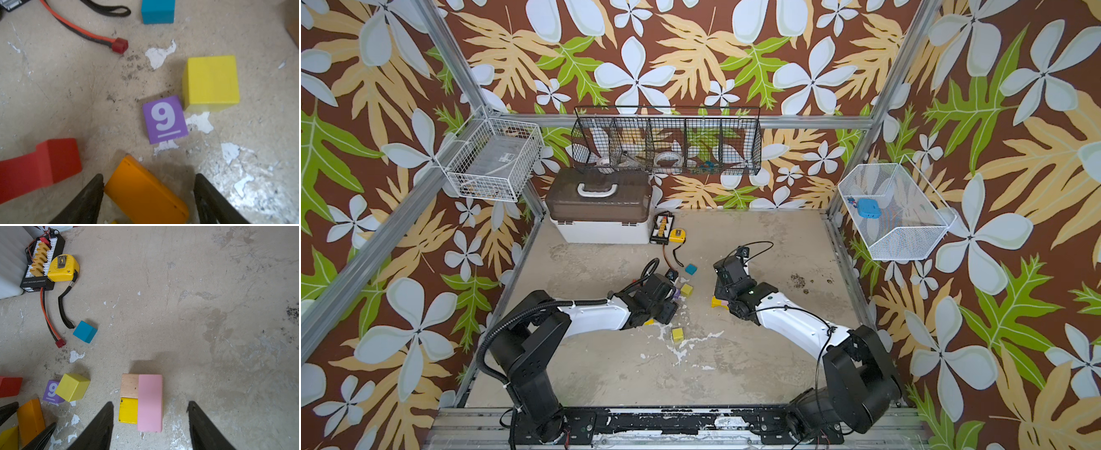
Can you measure the tan wooden block at (129, 386) to the pink flat wooden bar at (149, 402)? Measure in meters.
Answer: 0.038 m
Can you measure the yellow wooden block at (128, 410) to pixel (225, 237)? Measure in meters.
Answer: 0.346 m
Can you measure pixel (192, 350) to pixel (70, 280)? Measure in meters.
Answer: 0.289 m
Can you measure pixel (155, 420) to pixel (170, 331)? Measure in meters.
Answer: 0.127 m
Can you measure pixel (158, 308) to pixel (195, 336)? Measure in meters.
Answer: 0.082 m
what depth is the pink flat wooden bar at (149, 402) at
Measure in meters.
Answer: 0.153 m
How far into the scene is pixel (158, 308), counting from the camera? Measure in meters.
Answer: 0.235 m
In this picture, how far from the camera is the tan wooden block at (129, 386)? Measure in meters.
Answer: 0.176 m
